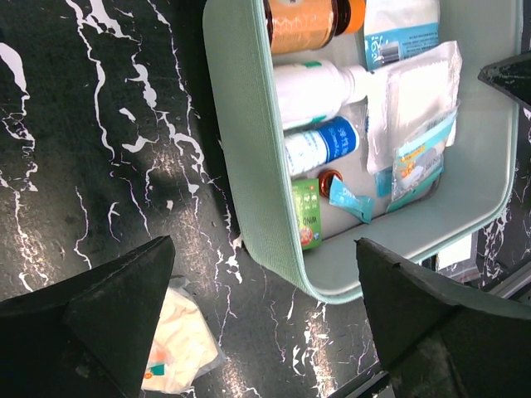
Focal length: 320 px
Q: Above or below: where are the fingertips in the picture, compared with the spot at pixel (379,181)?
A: below
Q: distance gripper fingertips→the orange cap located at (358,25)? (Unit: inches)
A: about 7.7 in
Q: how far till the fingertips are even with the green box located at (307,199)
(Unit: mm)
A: about 93 mm
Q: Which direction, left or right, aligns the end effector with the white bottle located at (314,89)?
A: right
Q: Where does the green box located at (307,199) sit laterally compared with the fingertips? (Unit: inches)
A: right: 1.4 in
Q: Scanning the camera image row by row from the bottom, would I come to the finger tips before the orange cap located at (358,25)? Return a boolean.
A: true
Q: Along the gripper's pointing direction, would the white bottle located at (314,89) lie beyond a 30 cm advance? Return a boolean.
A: false
